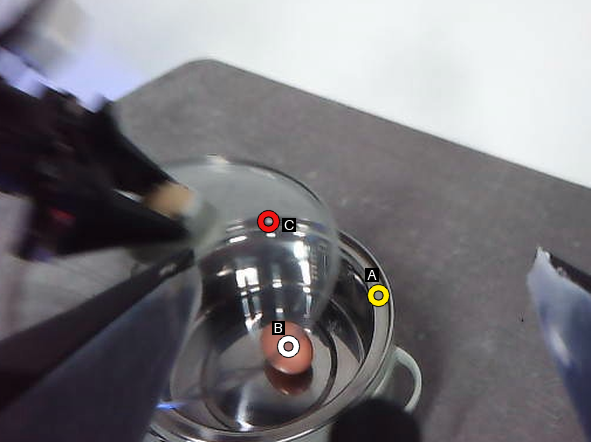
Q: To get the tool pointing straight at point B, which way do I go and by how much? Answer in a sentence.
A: For a straight-on approach to point B, shift the end effector 76 millimetres to the left and 288 millimetres down.
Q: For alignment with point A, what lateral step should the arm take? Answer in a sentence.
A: Compared with the fingertips, point A sits off to the side by 12 millimetres to the right.
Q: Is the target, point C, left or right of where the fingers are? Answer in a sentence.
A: To bring the tool in line with point C, nudge it left.
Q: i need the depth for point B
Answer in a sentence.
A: In camera coordinates, point B has a depth of 522 millimetres.
